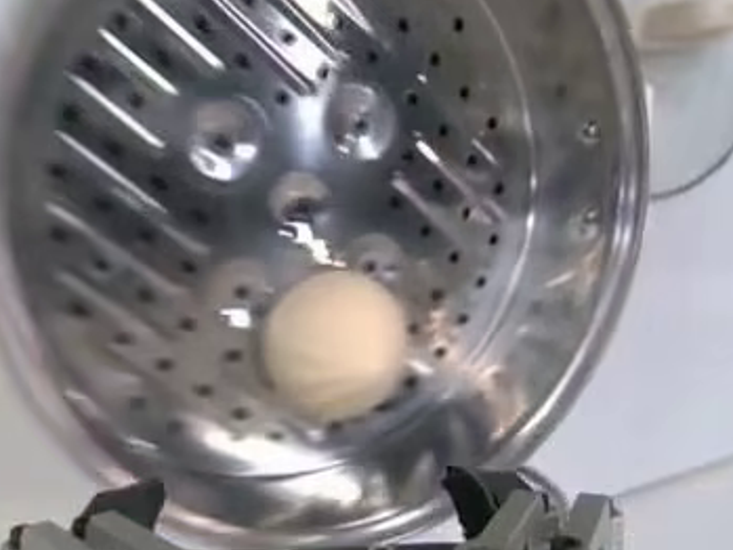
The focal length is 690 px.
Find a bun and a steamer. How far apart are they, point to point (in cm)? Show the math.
Bun: at (328, 341), depth ≈ 32.3 cm
Steamer: at (307, 202), depth ≈ 34.6 cm
Offset across the image ≈ 6.9 cm
Depth offset = 34.6 - 32.3 = 2.3 cm
Total distance = sqrt(offset across the image^2 + depth offset^2) = sqrt(6.9^2 + 2.3^2) = 7.3 cm
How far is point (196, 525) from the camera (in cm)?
29.7
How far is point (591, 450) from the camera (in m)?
0.67
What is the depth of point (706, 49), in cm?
58.0
